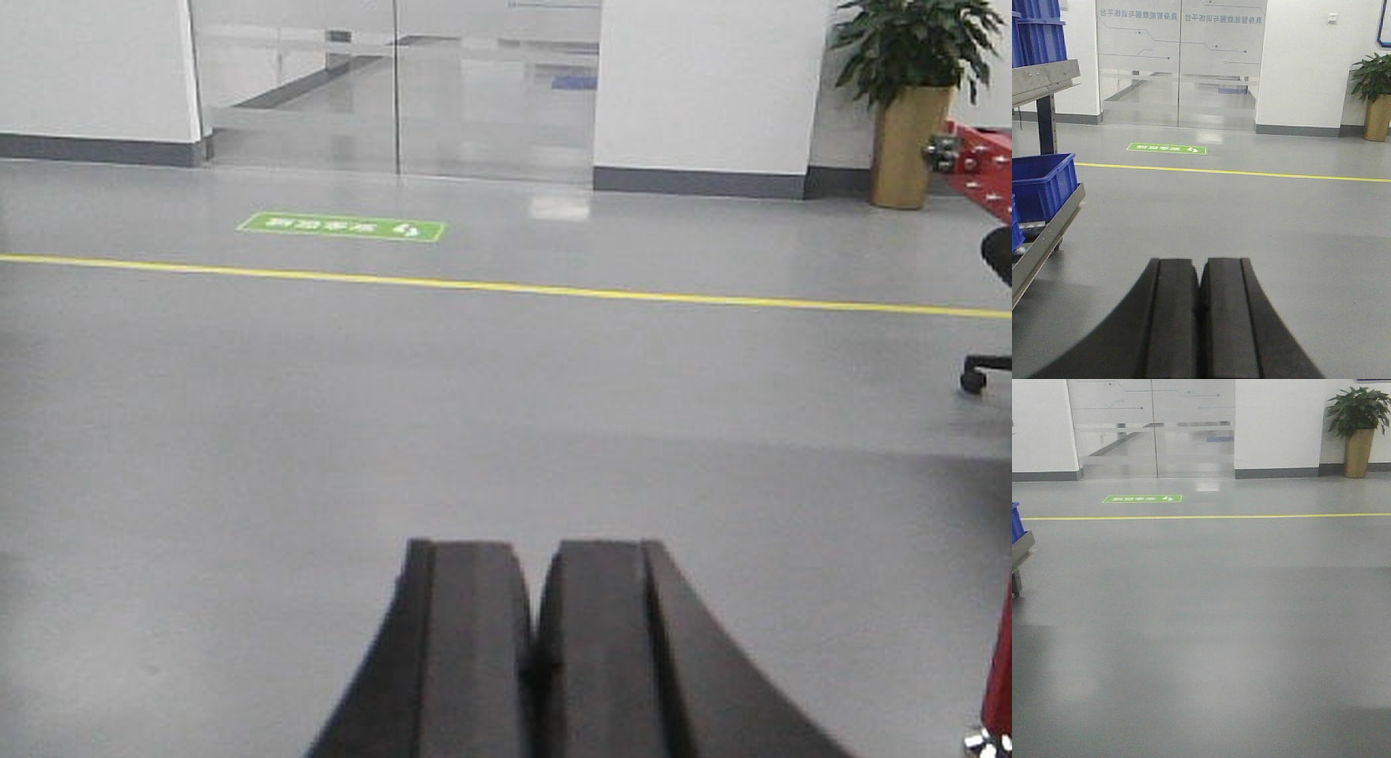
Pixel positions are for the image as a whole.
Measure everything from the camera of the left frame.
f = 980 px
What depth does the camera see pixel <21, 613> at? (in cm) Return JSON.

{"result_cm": 159.2}

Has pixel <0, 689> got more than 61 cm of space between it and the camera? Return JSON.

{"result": true}

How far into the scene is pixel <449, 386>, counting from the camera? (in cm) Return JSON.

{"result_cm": 240.6}

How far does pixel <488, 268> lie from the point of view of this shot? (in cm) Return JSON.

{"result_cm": 328.7}

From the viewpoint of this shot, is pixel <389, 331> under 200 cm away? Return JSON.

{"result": false}

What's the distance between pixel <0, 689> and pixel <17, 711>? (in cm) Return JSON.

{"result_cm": 6.1}

